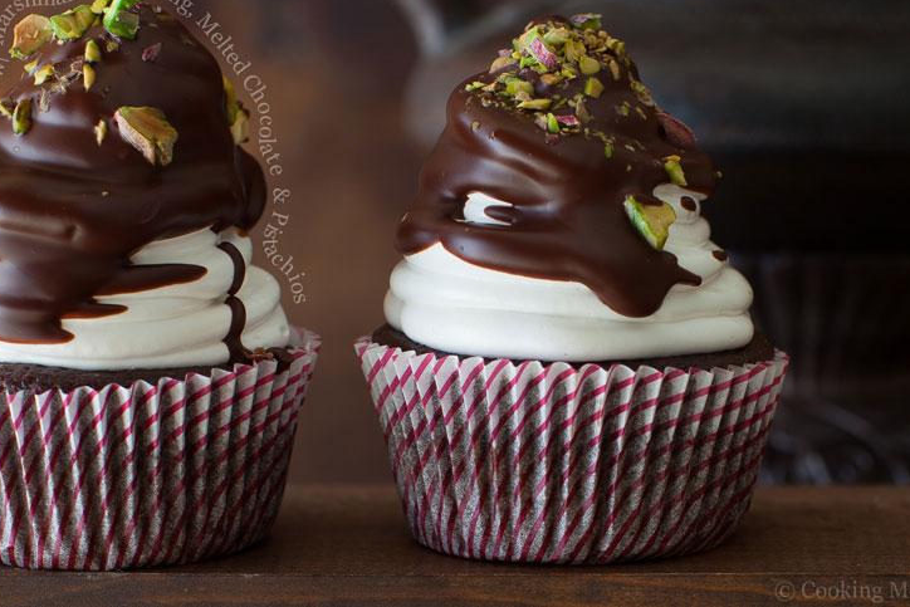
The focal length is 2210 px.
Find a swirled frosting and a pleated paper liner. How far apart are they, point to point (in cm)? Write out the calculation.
Swirled frosting: pixel (97, 207), depth: about 36.1 cm
Pleated paper liner: pixel (108, 465), depth: about 36.9 cm
Offset across the image: about 4.3 cm
Depth offset = 36.9 - 36.1 = 0.8 cm
Distance = sqrt(offset across the image^2 + depth offset^2) = sqrt(4.3^2 + 0.8^2) = 4.4 cm
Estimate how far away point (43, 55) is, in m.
0.377
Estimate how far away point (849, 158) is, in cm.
50.4
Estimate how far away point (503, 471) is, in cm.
37.5
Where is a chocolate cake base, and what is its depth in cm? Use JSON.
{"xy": [657, 363], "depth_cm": 37.2}
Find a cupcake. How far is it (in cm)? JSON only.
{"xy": [102, 312], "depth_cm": 36.4}
